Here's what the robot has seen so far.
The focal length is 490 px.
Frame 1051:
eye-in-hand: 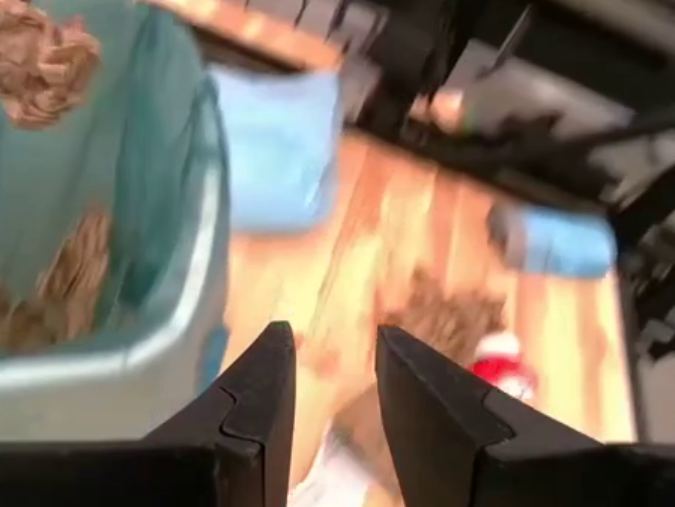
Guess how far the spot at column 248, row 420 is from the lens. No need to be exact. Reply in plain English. The z-distance from the camera to the spot at column 248, row 420 is 63 mm.
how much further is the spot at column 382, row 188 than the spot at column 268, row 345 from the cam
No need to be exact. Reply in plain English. Behind the spot at column 268, row 345, at a greater camera distance, sits the spot at column 382, row 188, by 539 mm.
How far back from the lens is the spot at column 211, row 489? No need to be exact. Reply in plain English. The spot at column 211, row 489 has a depth from the camera of 35 mm.
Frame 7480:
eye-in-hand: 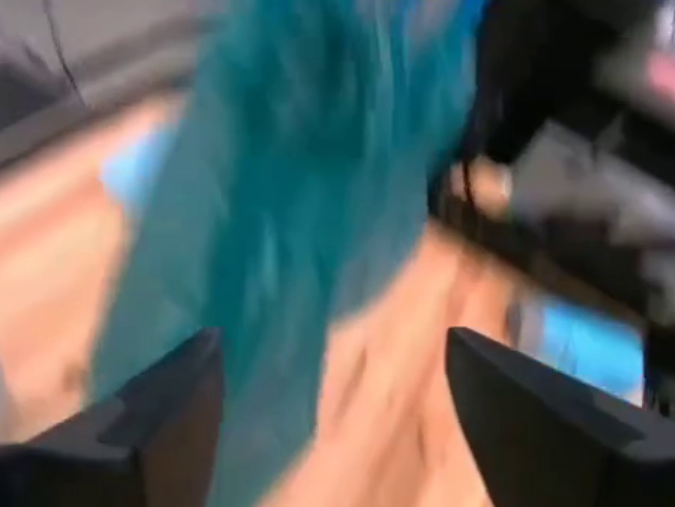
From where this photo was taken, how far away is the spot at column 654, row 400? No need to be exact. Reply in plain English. From the look of it, the spot at column 654, row 400 is 602 mm from the camera.
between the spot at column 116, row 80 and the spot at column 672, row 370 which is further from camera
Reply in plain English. Checking the spot at column 116, row 80 against the spot at column 672, row 370, the farther from the camera turns out to be the spot at column 116, row 80.
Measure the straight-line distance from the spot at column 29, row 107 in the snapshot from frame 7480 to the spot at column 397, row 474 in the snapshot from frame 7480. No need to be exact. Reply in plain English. Between the spot at column 29, row 107 in the snapshot from frame 7480 and the spot at column 397, row 474 in the snapshot from frame 7480, the distance is 840 mm.
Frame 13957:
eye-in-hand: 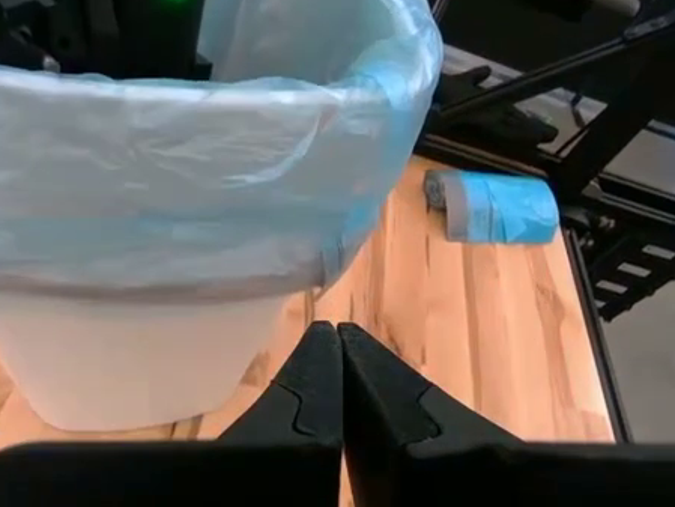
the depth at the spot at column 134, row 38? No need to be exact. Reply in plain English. The range from the camera to the spot at column 134, row 38 is 182 mm.
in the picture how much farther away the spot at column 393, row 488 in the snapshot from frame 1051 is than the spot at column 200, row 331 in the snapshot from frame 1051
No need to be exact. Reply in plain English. Compared with the spot at column 200, row 331 in the snapshot from frame 1051, the spot at column 393, row 488 in the snapshot from frame 1051 is farther from the lens by 252 mm.
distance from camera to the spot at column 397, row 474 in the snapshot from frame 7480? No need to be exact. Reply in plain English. The distance from the camera to the spot at column 397, row 474 in the snapshot from frame 7480 is 444 mm.
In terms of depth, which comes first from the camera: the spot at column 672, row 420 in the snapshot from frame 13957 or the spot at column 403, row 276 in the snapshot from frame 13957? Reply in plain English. Out of the spot at column 672, row 420 in the snapshot from frame 13957 and the spot at column 403, row 276 in the snapshot from frame 13957, closest to the camera is the spot at column 403, row 276 in the snapshot from frame 13957.
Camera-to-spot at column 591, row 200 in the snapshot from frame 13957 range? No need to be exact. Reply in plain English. The spot at column 591, row 200 in the snapshot from frame 13957 appears at a camera distance of 658 mm.
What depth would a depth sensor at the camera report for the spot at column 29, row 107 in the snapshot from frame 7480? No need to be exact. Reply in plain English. The distance from the camera to the spot at column 29, row 107 in the snapshot from frame 7480 is 814 mm.
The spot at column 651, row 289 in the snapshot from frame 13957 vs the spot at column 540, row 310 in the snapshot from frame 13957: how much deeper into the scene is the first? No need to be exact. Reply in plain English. The spot at column 651, row 289 in the snapshot from frame 13957 is more remote from the camera than the spot at column 540, row 310 in the snapshot from frame 13957 by 220 mm.
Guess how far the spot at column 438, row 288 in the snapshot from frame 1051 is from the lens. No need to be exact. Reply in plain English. The estimated depth of the spot at column 438, row 288 in the snapshot from frame 1051 from the camera is 551 mm.
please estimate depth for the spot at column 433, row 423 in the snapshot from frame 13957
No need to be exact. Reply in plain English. The spot at column 433, row 423 in the snapshot from frame 13957 is at a depth of 64 mm.
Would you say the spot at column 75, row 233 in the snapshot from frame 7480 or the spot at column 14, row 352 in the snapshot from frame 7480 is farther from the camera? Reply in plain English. When the spot at column 75, row 233 in the snapshot from frame 7480 and the spot at column 14, row 352 in the snapshot from frame 7480 are compared by camera distance, the farther is the spot at column 75, row 233 in the snapshot from frame 7480.
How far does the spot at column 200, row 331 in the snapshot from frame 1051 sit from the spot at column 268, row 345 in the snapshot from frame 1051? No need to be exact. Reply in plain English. From the spot at column 268, row 345 in the snapshot from frame 1051 to the spot at column 200, row 331 in the snapshot from frame 1051 it is 73 mm.
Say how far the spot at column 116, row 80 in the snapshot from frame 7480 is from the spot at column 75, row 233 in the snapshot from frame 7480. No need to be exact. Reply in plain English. The distance from the spot at column 116, row 80 in the snapshot from frame 7480 to the spot at column 75, row 233 in the snapshot from frame 7480 is 1535 mm.
